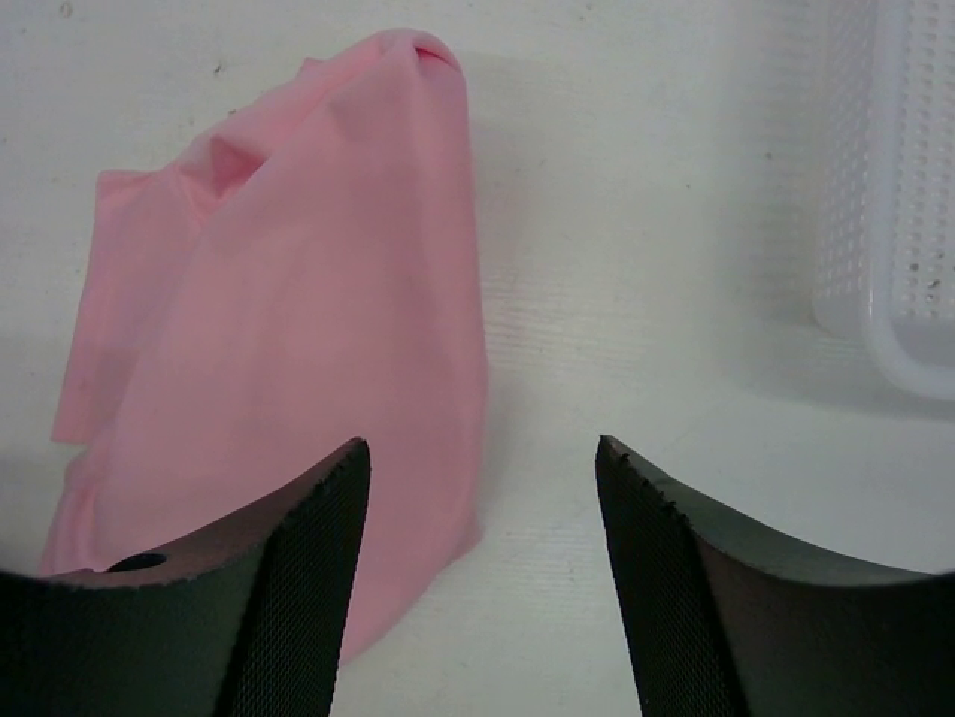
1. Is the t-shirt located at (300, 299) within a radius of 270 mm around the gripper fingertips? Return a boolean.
true
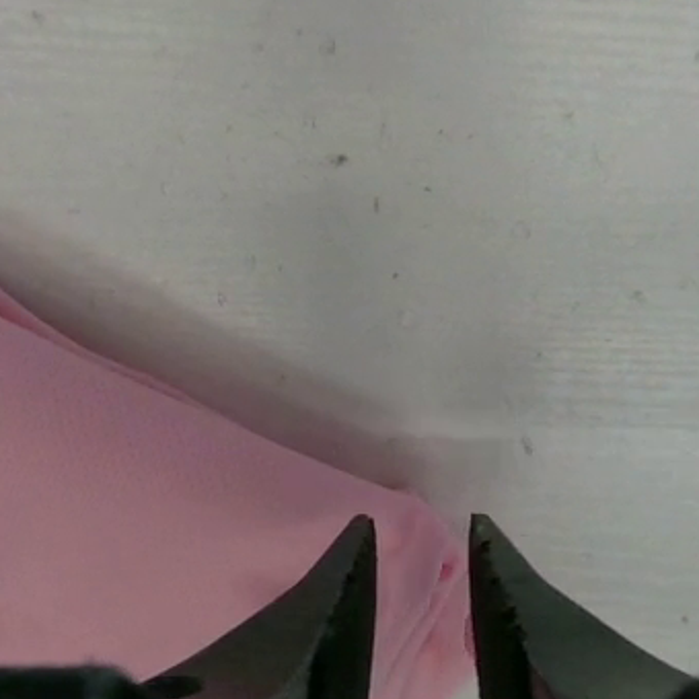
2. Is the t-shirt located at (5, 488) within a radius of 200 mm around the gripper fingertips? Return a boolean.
true
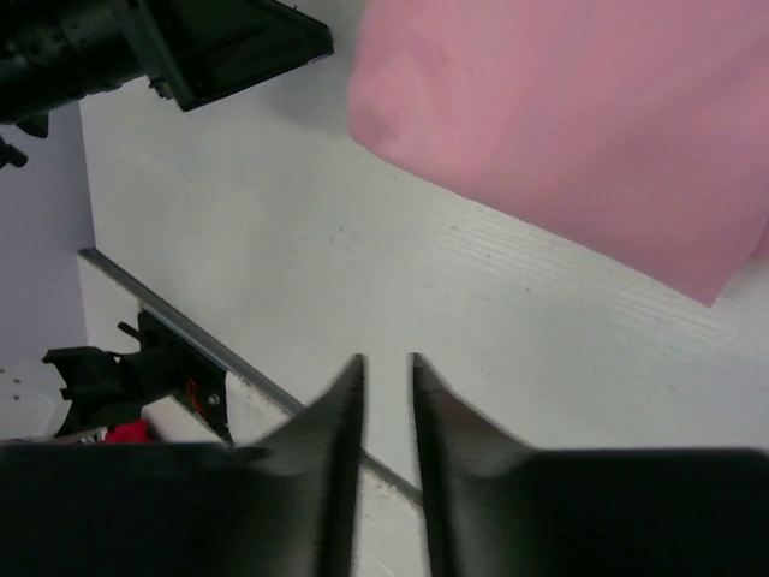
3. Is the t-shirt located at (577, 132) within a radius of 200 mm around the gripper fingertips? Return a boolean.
true
